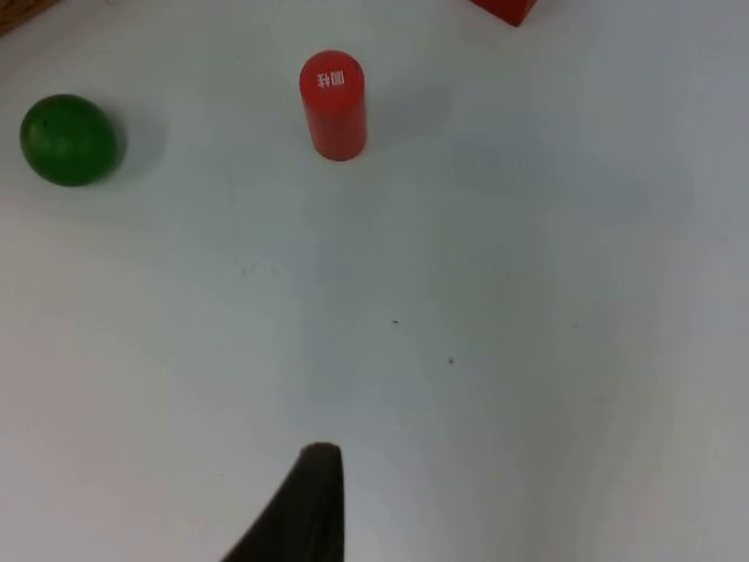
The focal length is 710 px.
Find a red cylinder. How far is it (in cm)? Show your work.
Position in the image: (334, 102)
Endpoints: (304, 107), (366, 104)
Apparent size = sqrt((366 - 304)^2 + (107 - 104)^2) = 62 px
True size ≈ 2.9 cm
Depth = focal length * true size / apparent size = 710 * 2.9 / 62 = 33.2 cm
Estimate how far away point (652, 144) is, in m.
0.374
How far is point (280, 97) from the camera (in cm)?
38.4
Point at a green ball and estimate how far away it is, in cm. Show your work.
Position in the image: (68, 141)
Endpoints: (37, 174), (101, 110)
Apparent size = sqrt((101 - 37)^2 + (174 - 110)^2) = 91 px
True size ≈ 4.3 cm
Depth = focal length * true size / apparent size = 710 * 4.3 / 91 = 33.5 cm
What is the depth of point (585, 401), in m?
0.347
